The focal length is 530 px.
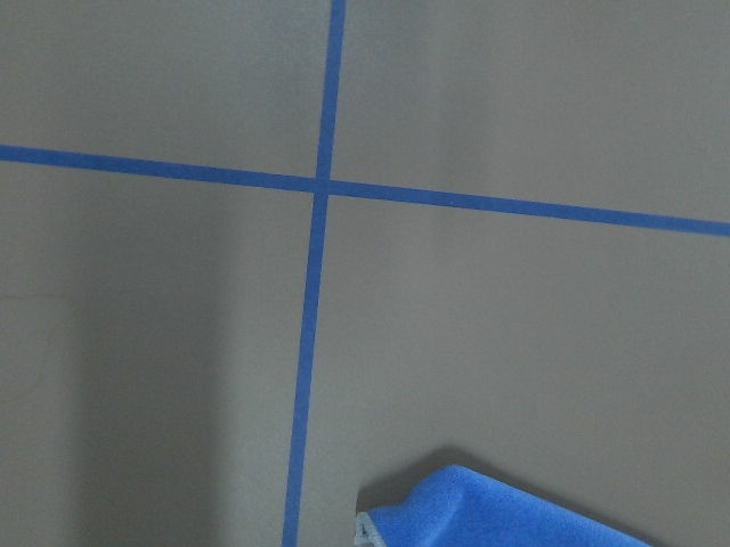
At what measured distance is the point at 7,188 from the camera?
0.340m

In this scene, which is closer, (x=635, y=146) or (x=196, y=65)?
(x=196, y=65)

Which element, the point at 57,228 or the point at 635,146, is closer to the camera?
the point at 57,228

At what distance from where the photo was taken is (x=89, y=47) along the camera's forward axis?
0.344 metres

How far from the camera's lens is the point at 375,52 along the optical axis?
0.363m

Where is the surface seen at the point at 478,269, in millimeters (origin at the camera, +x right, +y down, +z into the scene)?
(79, -2, 372)

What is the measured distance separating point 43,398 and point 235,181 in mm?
189

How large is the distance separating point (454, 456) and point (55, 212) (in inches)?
12.40

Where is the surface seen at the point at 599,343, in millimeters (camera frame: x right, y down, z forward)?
(168, 52, 382)

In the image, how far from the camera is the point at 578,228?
0.379 m

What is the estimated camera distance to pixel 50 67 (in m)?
0.342

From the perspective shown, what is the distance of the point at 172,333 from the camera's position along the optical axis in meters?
0.351

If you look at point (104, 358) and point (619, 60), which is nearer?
point (104, 358)

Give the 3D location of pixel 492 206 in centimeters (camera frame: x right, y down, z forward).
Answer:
(8.9, -4.6, 37.3)

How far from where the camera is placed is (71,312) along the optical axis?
1.129ft

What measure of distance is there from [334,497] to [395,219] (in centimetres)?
19.6

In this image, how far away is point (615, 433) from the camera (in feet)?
1.257

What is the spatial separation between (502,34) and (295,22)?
0.145 metres

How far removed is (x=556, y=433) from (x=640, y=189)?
0.187m

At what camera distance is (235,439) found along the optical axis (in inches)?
14.00

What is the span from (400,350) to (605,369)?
0.494 ft
